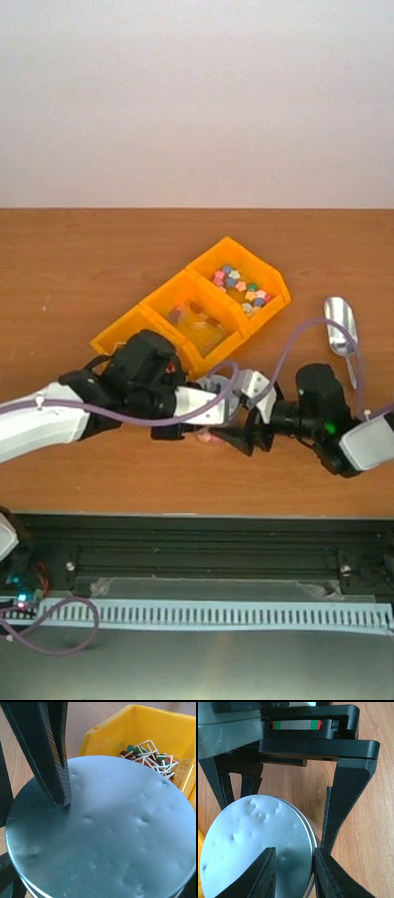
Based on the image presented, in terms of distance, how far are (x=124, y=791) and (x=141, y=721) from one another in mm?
229

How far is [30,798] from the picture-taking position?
74 millimetres

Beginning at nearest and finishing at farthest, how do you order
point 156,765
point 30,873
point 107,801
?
point 30,873 < point 107,801 < point 156,765

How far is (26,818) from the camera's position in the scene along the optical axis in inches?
2.64

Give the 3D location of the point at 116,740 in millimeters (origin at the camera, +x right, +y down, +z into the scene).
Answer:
(29, -91, 244)

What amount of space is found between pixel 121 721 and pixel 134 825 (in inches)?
8.33

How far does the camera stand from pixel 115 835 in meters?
0.06

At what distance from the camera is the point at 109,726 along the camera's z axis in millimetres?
203

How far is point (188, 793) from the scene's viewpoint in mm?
145

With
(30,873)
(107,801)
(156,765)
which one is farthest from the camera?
(156,765)

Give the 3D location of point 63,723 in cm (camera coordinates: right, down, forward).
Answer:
(-1.7, -3.7, 7.7)

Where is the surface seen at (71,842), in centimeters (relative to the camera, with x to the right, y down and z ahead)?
(-1.0, 1.6, 6.1)

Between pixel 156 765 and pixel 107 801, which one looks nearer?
pixel 107 801

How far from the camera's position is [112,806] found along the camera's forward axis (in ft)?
0.24

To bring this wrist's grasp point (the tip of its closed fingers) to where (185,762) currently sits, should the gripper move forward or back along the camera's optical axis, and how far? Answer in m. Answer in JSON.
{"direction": "forward", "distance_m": 0.077}

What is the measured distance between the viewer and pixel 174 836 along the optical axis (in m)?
0.06

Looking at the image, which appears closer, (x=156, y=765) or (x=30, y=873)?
(x=30, y=873)

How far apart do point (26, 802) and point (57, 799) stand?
0.79 inches

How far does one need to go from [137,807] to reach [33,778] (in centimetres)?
5.4

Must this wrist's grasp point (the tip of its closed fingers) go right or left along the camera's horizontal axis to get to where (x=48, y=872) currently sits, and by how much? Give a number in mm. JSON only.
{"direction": "left", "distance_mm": 18}

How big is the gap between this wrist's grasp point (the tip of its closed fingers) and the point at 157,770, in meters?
0.18

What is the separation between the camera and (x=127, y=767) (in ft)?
0.29

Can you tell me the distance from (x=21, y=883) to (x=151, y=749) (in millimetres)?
252

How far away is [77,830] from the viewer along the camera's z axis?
2.51 inches

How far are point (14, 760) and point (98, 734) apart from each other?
0.17m

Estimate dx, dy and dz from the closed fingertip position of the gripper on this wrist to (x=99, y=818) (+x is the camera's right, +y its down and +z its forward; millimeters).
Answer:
(-1, -26, -27)
